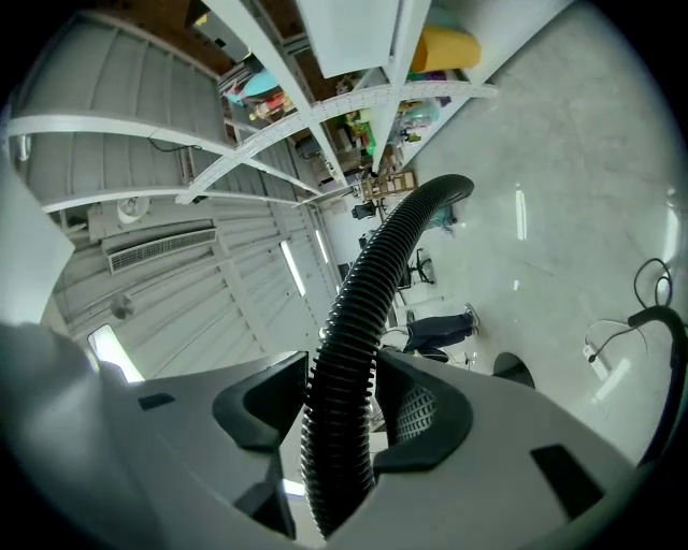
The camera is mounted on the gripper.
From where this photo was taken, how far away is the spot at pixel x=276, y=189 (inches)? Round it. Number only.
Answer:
77
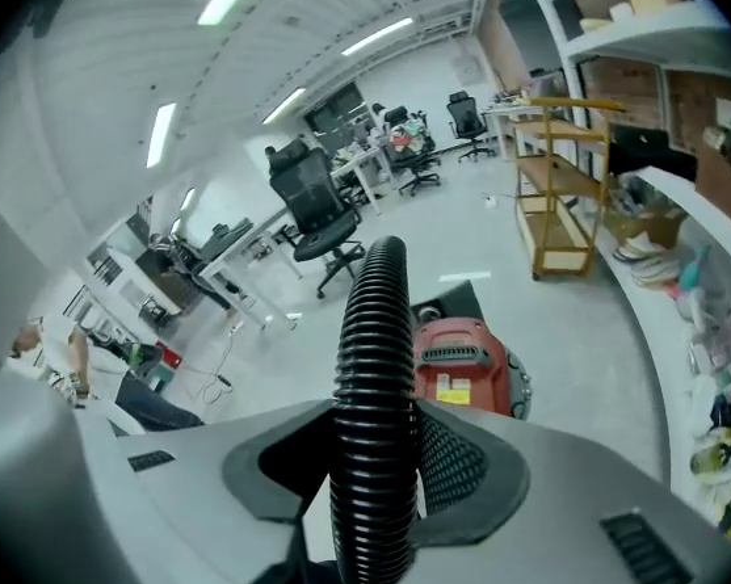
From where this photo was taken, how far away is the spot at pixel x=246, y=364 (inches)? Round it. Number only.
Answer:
61
